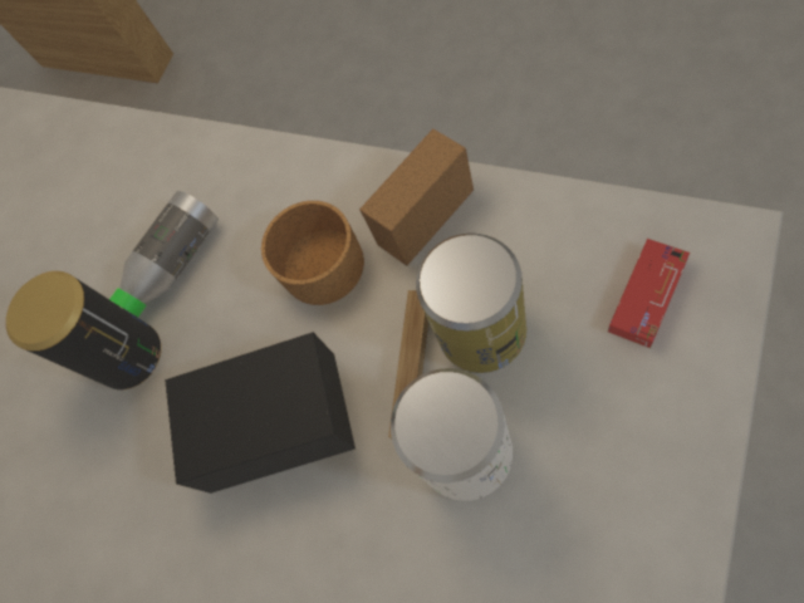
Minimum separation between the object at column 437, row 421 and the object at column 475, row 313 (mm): 27 mm
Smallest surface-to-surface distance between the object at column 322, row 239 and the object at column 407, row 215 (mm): 14 mm
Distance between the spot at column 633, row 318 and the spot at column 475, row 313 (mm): 149 mm
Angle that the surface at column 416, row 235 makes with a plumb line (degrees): 0 deg
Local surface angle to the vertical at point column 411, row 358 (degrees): 89 deg
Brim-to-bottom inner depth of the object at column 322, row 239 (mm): 46 mm
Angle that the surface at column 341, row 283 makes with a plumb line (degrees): 1 deg
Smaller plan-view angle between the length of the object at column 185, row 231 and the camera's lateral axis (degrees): 59 deg
